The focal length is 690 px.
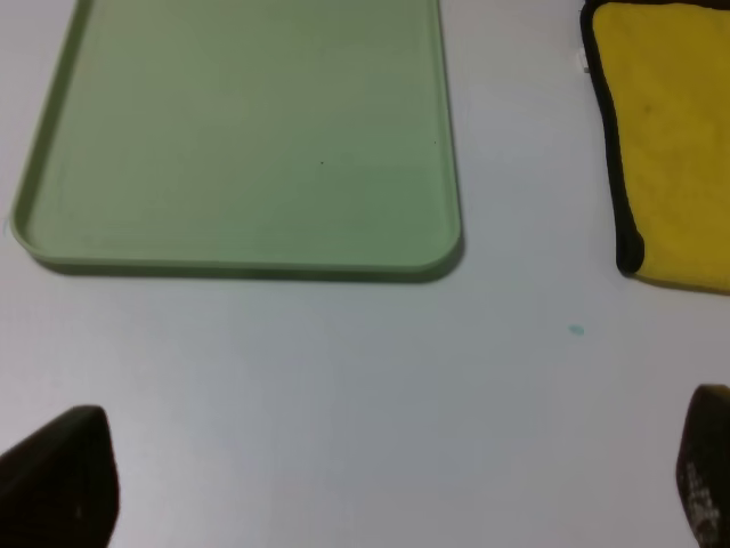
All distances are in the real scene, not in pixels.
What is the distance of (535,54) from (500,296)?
0.720 ft

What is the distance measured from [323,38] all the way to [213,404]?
29.1 cm

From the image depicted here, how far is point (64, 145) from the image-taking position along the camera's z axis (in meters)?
0.445

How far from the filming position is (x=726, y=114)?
0.503 metres

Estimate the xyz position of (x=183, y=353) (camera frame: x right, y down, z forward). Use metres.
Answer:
(-0.098, 0.045, 0.377)

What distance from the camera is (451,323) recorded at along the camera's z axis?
399 millimetres

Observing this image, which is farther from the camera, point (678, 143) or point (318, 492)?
point (678, 143)

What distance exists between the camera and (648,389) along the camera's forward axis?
1.262ft

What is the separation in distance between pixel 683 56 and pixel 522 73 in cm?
13.0

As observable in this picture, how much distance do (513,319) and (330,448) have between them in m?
0.131

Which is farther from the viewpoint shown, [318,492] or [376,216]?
[376,216]

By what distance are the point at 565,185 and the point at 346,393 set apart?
208mm

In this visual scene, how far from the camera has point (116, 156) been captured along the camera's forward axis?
0.443 m

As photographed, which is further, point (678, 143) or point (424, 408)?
point (678, 143)

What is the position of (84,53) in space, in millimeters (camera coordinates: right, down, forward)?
(-195, -152, 490)

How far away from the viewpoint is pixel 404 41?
0.522 m

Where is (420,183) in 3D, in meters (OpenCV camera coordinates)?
(0.037, -0.057, 0.450)

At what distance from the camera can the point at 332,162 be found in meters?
0.454

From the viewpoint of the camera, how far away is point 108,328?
381mm

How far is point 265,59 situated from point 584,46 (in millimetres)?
242

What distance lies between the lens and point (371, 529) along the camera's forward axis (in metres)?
0.335
